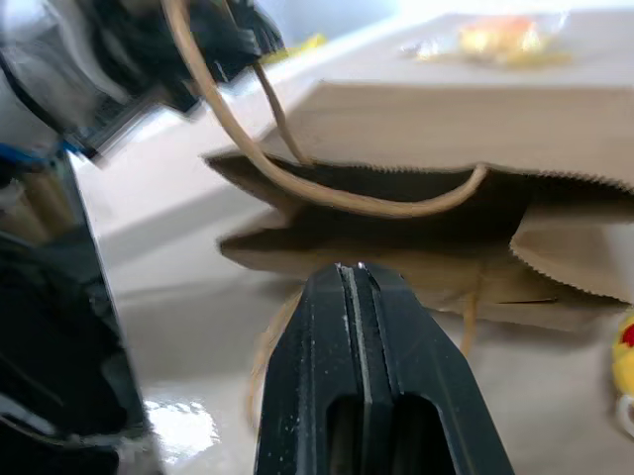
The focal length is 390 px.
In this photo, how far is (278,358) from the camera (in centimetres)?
6.4

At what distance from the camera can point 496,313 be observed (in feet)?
0.605

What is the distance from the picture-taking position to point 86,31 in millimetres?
183

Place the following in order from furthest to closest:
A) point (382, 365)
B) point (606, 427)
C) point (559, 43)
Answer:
point (559, 43) → point (606, 427) → point (382, 365)

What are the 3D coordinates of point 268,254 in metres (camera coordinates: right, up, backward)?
(-0.025, -0.010, -0.227)

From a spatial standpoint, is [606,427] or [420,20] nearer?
[606,427]

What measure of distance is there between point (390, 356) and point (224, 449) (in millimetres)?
161

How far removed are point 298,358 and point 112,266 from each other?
0.344 m

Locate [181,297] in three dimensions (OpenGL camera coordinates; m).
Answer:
(-0.095, -0.044, -0.285)

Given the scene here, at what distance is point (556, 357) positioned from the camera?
17.8 centimetres

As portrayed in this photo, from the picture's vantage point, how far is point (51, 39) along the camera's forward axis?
188 mm

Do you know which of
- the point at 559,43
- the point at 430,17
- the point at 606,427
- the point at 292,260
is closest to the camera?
the point at 606,427

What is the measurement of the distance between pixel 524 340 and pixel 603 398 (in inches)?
1.44

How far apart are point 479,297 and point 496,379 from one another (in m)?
0.038

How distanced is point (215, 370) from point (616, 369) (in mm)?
195

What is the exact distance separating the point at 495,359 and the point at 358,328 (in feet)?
0.489

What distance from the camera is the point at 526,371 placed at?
0.579 feet

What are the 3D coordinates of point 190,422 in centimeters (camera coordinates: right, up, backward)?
(-6.3, -9.7, -20.4)

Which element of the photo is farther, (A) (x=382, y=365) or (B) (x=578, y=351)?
(B) (x=578, y=351)

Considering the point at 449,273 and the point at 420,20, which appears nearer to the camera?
the point at 449,273

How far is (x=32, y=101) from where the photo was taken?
0.660 feet

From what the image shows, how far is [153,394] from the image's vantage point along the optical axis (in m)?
0.223

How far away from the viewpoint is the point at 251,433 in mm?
191
